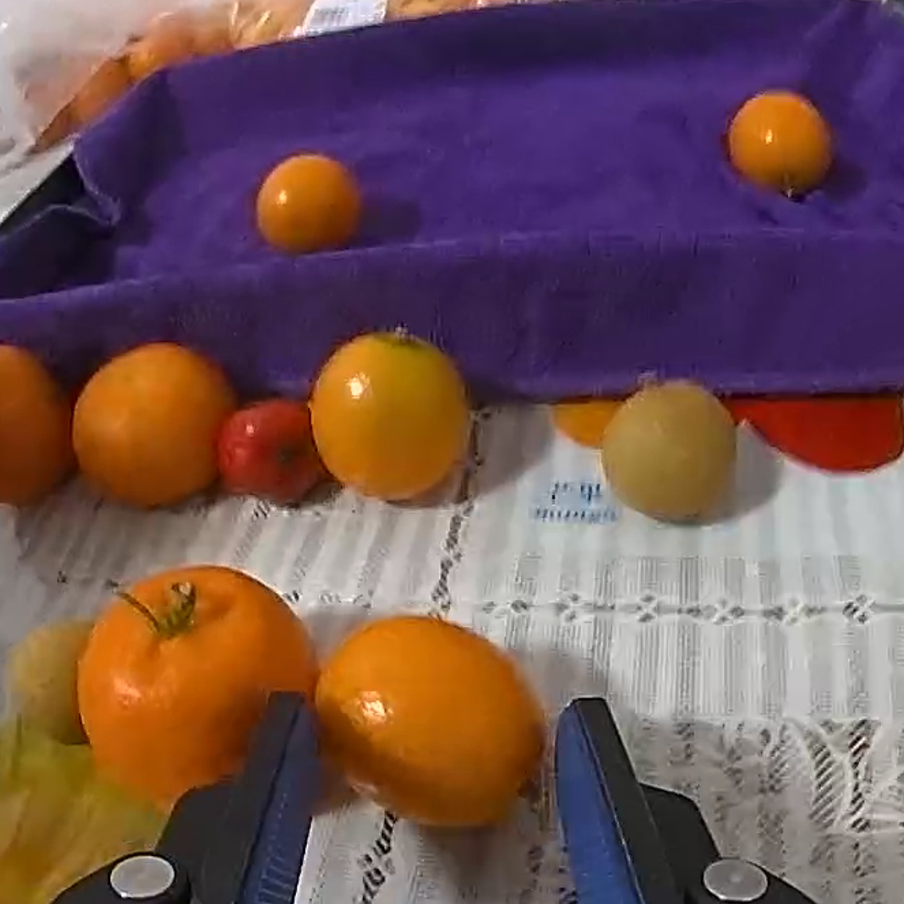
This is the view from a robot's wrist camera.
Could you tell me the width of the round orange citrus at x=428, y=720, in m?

0.035 meters

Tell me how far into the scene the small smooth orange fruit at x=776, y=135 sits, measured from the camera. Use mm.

213 millimeters

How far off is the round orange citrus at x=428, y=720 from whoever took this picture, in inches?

4.7 inches

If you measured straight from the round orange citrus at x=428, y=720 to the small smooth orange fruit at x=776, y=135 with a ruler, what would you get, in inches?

7.7 inches

